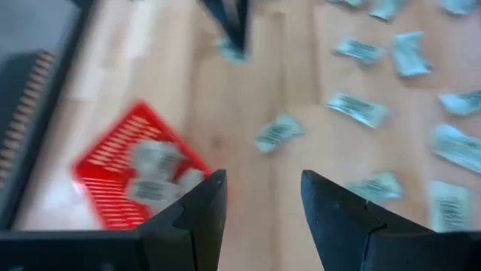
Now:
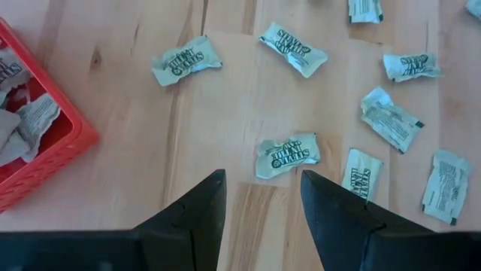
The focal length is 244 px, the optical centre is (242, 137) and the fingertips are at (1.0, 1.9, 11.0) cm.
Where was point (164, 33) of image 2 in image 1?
[257, 116]
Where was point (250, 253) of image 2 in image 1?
out of view
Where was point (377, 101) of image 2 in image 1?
[447, 135]
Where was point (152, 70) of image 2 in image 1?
[255, 143]
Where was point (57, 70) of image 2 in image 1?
[195, 153]
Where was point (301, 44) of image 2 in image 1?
[363, 103]
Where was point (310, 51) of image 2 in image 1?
[372, 107]
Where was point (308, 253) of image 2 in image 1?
out of view
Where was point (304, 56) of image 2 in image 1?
[368, 111]
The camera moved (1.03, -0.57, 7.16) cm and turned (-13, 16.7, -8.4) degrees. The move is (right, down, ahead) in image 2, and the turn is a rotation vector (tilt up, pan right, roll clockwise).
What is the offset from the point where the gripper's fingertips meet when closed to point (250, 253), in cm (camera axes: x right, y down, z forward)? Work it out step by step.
In image 1: out of view, so can't triangulate
Estimated depth ≈ 18.8 cm
Right of the camera = (x - centre x) × depth / focal length = (250 - 242) × 18.8 / 244 = 0.6 cm
Down from the camera = (y - centre y) × depth / focal length = (253 - 137) × 18.8 / 244 = 8.9 cm
From the fingertips = (right, down, depth) - fingertips = (0.6, 8.9, 18.8) - (1.0, 1.9, 11.0) = (-0.4, 7.0, 7.8) cm
Would closing now pinch that exact spot? no
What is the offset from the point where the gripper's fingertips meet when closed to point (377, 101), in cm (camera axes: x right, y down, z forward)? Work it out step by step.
In image 1: (447, 135)
Lens distortion: small
With the camera's turn undone = (447, 135) rotated by (13, -16.7, 8.4) degrees = (351, 105)
Disparity in x = 351 - 377 = -26 px
Pixels from centre = 351 - 242 = 109 px
Depth = (focal length × move right - pixels from centre × move ahead) / disparity = (244 × 1.03 - 109 × 7.16) / (-26) = (251.32 - 780.44) / (-26) = -529.12 / (-26) = 20.4 cm
Right of the camera = (x - centre x) × depth / focal length = (377 - 242) × 20.4 / 244 = 11.3 cm
Down from the camera = (y - centre y) × depth / focal length = (101 - 137) × 20.4 / 244 = -3.0 cm
From the fingertips = (right, down, depth) - fingertips = (11.3, -3.0, 20.4) - (1.0, 1.9, 11.0) = (10.3, -4.9, 9.4) cm
Would closing now pinch that exact spot? no
